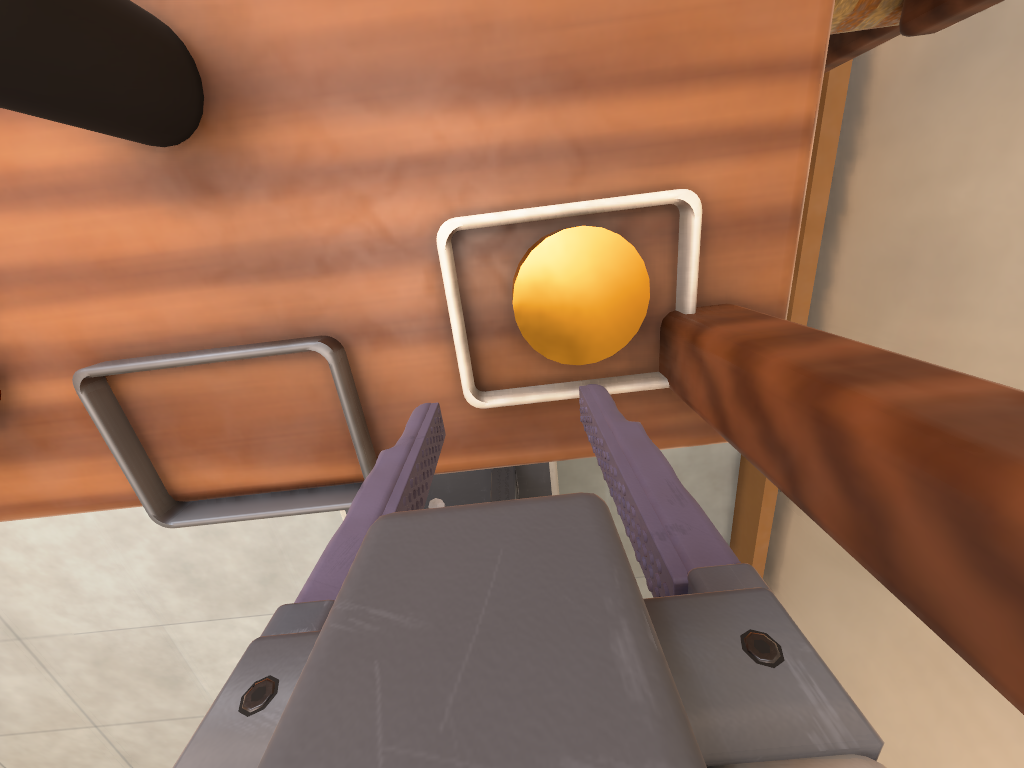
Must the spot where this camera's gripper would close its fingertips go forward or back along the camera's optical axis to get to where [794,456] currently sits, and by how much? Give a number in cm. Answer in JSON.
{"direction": "back", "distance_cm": 4.1}

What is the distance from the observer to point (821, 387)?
0.118 metres

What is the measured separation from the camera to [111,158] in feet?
0.637

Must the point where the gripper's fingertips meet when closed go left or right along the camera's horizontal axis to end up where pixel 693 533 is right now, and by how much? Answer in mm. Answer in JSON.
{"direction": "right", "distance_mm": 39}

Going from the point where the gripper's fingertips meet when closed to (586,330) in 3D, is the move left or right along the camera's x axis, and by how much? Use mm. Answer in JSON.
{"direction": "right", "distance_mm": 41}

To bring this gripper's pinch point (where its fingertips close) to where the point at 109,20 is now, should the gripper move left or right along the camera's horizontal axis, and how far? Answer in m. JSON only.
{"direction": "left", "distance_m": 0.150}

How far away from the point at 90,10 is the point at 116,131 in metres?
0.045

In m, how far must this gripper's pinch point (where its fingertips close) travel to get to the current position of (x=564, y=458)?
0.115

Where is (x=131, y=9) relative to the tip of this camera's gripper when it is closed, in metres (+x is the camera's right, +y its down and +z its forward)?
(-0.155, -0.165, -0.014)

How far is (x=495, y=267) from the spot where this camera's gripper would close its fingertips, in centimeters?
9.4

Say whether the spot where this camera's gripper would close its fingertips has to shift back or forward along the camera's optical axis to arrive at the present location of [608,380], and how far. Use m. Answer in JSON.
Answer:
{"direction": "forward", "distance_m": 0.070}

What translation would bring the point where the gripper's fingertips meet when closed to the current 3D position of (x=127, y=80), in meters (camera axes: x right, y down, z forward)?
(-0.153, -0.133, -0.018)

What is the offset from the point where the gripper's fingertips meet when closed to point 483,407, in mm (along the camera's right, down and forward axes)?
(-17, 3, 66)

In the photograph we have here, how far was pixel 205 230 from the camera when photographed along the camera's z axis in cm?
20.7

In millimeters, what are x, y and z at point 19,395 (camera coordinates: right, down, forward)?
(-315, 7, 241)

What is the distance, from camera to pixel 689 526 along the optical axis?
8.2 cm

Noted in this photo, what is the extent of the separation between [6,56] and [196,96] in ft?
0.245

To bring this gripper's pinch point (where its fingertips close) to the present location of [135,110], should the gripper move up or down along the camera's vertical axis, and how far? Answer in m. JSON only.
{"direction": "up", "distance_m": 0.128}

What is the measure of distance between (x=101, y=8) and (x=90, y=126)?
0.143ft

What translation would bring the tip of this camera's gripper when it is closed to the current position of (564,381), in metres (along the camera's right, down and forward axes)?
(0.035, -0.014, 0.076)
